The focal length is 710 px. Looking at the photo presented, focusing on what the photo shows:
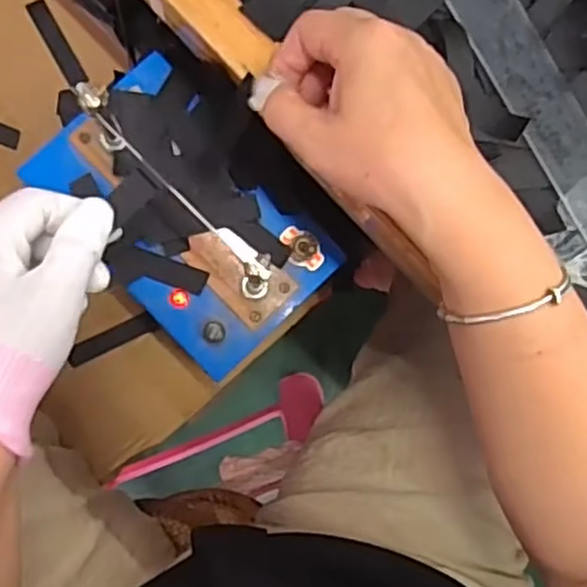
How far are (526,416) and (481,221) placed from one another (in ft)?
0.299

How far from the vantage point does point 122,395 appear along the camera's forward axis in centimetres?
55.7

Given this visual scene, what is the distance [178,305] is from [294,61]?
16.8 centimetres

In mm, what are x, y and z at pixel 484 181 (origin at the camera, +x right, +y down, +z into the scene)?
(84, -49, 308)

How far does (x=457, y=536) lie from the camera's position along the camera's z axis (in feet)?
1.510

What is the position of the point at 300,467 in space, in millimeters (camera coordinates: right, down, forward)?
(6, 133, 544)

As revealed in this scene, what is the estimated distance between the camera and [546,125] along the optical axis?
0.393 meters

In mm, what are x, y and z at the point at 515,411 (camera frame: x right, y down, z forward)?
(101, 54, 320)

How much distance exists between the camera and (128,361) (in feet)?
1.824

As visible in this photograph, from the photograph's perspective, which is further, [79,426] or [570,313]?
[79,426]

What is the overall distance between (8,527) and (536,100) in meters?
0.351

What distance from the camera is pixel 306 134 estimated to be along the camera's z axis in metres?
0.314

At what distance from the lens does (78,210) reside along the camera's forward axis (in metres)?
0.353

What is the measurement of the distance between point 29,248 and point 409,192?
181 millimetres

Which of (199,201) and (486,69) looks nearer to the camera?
(486,69)

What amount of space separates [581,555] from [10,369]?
0.878 feet

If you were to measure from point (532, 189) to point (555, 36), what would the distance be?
0.085m

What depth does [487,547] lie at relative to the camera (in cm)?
45.7

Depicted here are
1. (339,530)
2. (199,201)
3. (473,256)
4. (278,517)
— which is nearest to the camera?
(473,256)

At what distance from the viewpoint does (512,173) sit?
0.391 meters

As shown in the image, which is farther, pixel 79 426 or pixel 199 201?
pixel 79 426

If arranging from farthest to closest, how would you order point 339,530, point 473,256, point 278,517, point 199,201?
1. point 278,517
2. point 339,530
3. point 199,201
4. point 473,256

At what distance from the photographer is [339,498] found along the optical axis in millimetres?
496
